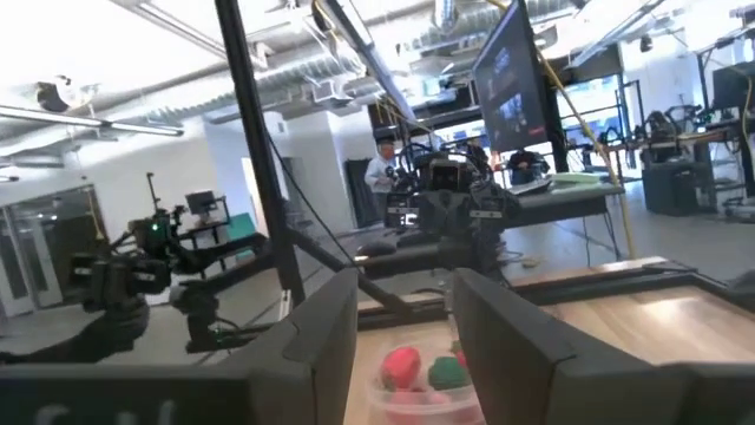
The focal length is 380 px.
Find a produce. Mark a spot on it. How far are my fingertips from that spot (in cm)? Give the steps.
Where the fingertips would meet: at (410, 280), depth: about 10.9 cm
Produce: at (402, 363), depth: about 48.7 cm
Ahead = object depth - fingertip depth = 48.7 - 10.9 = 37.8 cm
Right of the fingertips: about 2.7 cm
Down from the fingertips: about 17.0 cm
Distance = sqrt(ahead^2 + right^2 + down^2) = sqrt(37.8^2 + 2.7^2 + 17.0^2) = 41.5 cm
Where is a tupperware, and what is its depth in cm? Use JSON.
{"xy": [426, 396], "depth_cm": 44.5}
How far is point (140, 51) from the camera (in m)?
3.522
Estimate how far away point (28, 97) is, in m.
3.650
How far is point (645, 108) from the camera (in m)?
4.149
